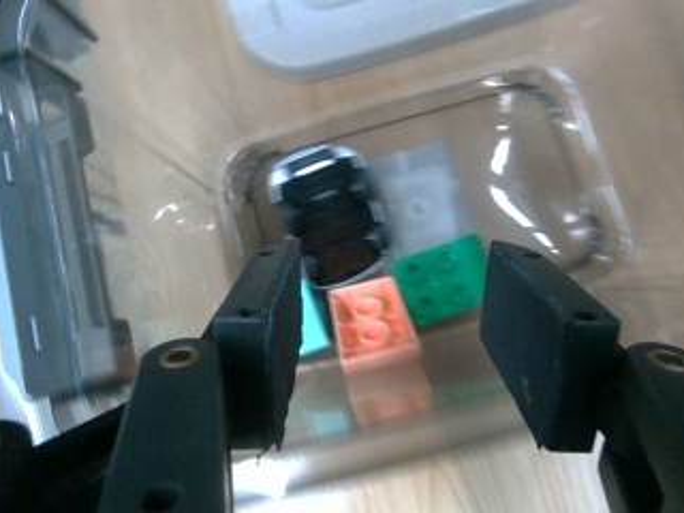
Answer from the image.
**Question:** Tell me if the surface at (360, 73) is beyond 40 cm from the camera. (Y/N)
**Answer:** N

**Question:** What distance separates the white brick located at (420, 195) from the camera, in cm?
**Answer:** Approximately 24 cm

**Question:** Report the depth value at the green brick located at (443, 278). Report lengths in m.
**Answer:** Approximately 0.21 m

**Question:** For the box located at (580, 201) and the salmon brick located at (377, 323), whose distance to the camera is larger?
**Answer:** The box

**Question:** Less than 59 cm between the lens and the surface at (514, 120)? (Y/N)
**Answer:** Y

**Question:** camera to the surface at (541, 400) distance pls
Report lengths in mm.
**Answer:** Approximately 78 mm

